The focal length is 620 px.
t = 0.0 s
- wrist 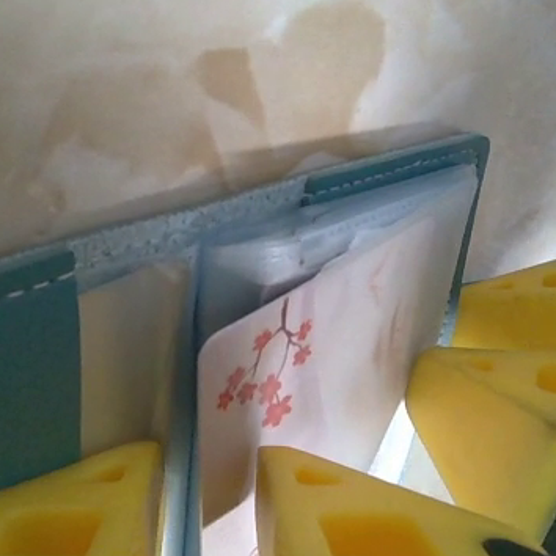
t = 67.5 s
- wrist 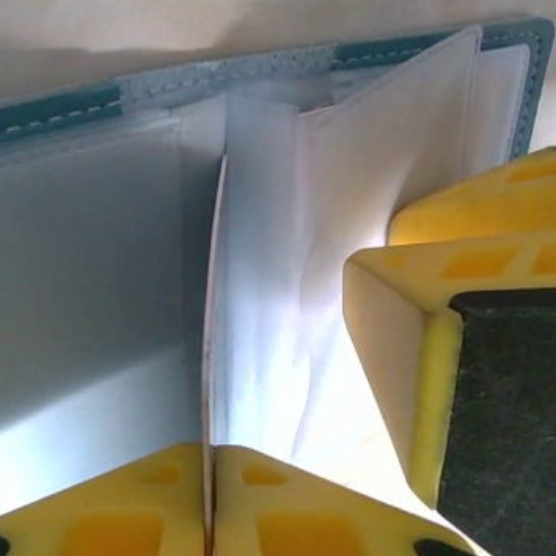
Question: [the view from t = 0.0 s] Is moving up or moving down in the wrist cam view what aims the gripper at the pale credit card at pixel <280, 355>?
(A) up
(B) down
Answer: (A) up

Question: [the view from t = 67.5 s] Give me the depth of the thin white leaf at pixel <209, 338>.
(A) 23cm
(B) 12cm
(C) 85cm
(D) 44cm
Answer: (B) 12cm

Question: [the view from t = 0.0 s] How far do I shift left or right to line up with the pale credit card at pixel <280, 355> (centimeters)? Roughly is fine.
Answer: 1cm to the right

